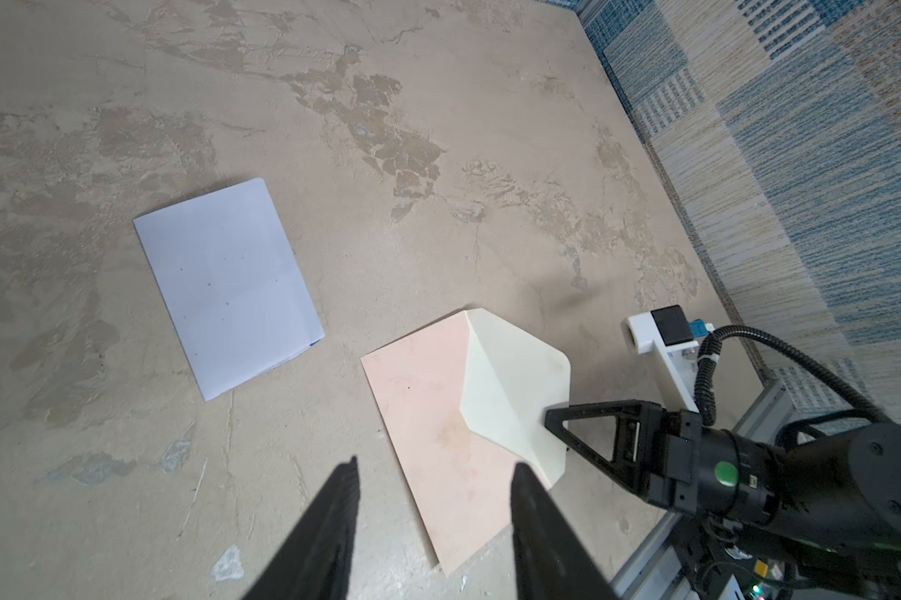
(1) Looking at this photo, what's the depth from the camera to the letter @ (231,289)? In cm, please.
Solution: 26.8 centimeters from the camera.
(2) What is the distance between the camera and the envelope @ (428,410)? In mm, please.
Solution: Around 319 millimeters.
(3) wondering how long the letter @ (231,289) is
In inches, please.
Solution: It measures roughly 5.1 inches.
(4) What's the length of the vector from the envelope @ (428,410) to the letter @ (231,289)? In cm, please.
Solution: ~17.8 centimeters
